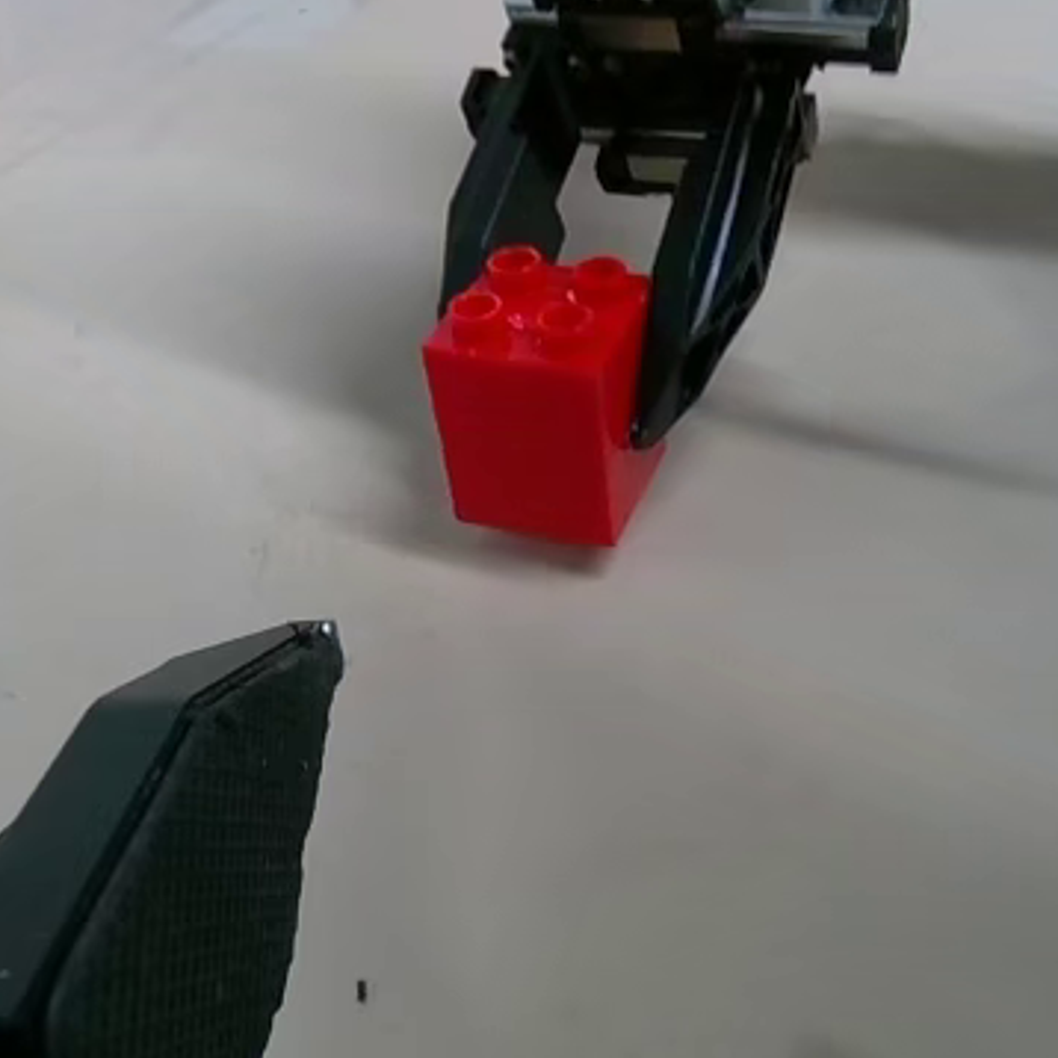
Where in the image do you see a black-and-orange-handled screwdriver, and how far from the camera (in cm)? I'd need a view that shows the black-and-orange-handled screwdriver, and this one doesn't.
Where in the image can you see a cube? (548, 400)
